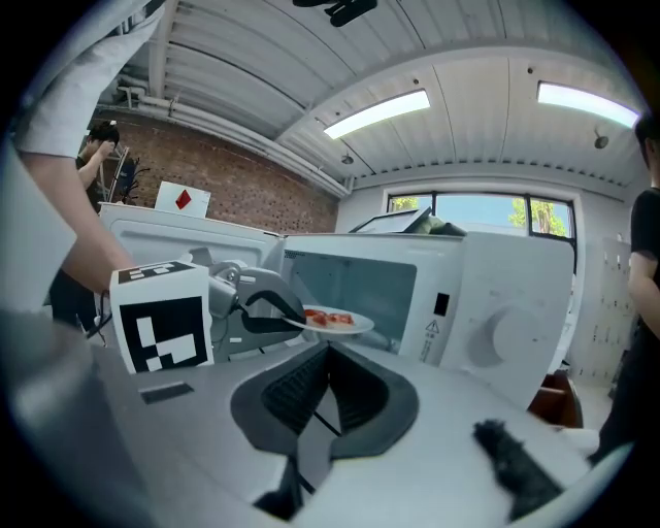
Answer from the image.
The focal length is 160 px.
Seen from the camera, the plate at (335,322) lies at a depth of 0.20 m.
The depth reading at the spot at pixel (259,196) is 2.17 m.
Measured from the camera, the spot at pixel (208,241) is 0.23 m away.
